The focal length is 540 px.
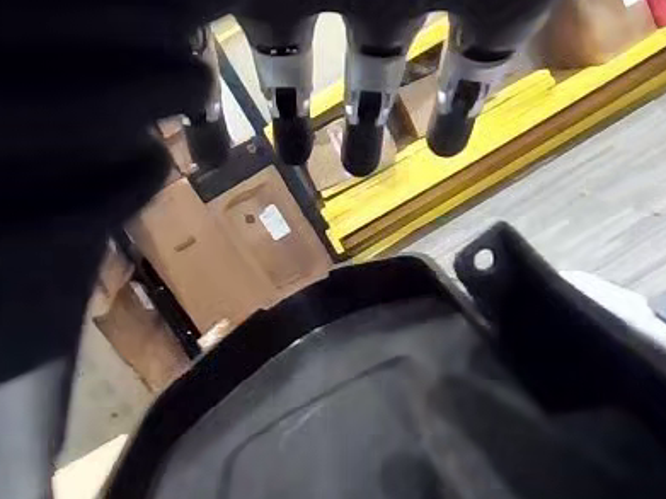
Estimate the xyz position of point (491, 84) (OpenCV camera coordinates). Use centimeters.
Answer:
(4.8, -5.1, 16.4)

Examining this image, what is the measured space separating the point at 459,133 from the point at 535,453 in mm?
126

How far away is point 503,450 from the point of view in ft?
0.731

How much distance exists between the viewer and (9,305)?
0.334ft

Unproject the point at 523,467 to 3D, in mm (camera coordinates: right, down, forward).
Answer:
(71, 82, 212)

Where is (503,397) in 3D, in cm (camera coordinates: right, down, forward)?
(7.5, 6.5, 24.6)

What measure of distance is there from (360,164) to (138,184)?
0.130 meters

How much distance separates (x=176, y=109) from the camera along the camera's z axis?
9.5cm

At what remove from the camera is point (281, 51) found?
14.3 centimetres

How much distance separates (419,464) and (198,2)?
21.6 cm

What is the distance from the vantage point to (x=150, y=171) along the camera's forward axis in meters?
0.103

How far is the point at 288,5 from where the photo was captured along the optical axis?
10.4 centimetres

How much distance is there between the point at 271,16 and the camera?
11.6 centimetres

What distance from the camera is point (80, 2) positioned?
5.9 centimetres

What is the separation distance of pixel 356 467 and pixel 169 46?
224mm

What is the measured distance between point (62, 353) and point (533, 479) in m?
0.170

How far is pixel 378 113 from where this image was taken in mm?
195
